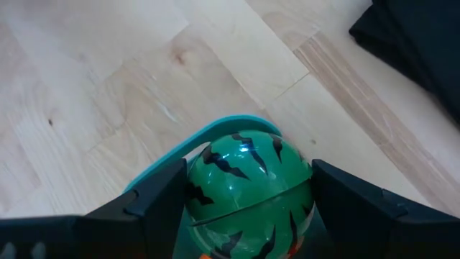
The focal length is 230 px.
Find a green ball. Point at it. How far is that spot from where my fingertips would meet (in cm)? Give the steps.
Where the fingertips would meet: pixel (253, 172), depth ≈ 11.0 cm
Green ball: pixel (249, 201), depth ≈ 7.8 cm
Forward = object depth - fingertip depth = 7.8 - 11.0 = -3.2 cm
Right of the fingertips ≈ -0.4 cm
Down from the fingertips ≈ 0.4 cm
Distance = sqrt(forward^2 + right^2 + down^2) = sqrt((-3.2)^2 + (-0.4)^2 + 0.4^2) = 3.2 cm
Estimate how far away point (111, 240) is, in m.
0.047
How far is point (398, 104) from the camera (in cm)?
15.3
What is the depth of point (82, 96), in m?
0.192
